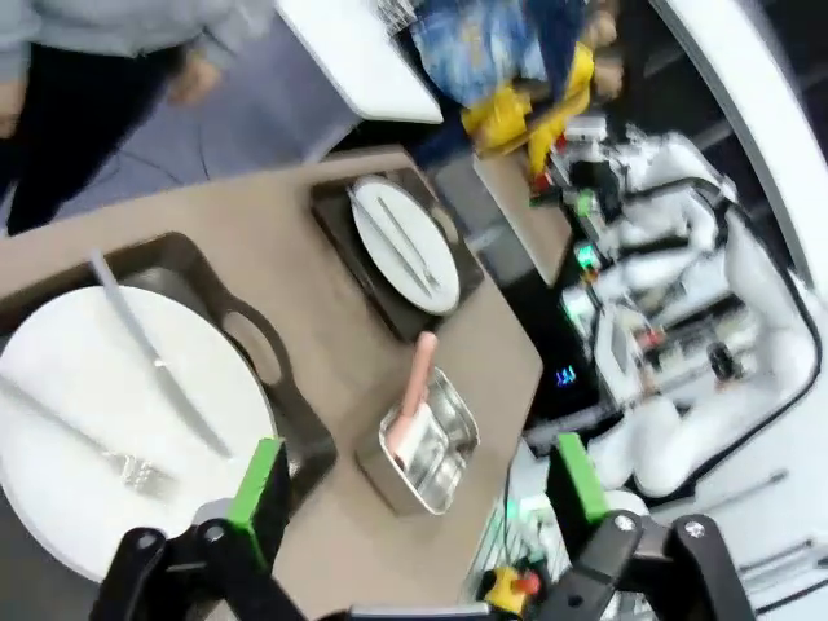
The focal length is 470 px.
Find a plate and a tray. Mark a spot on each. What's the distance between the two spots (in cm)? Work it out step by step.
Plate: pixel (421, 229), depth ~ 86.5 cm
Tray: pixel (168, 265), depth ~ 43.0 cm
Offset across the image ~ 28.5 cm
Depth offset = 86.5 - 43.0 = 43.5 cm
Distance = sqrt(offset across the image**2 + depth offset**2) = sqrt(28.5**2 + 43.5**2) = 52.0 cm
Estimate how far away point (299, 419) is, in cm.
46.9
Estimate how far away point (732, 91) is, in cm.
269.3
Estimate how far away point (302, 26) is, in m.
0.991
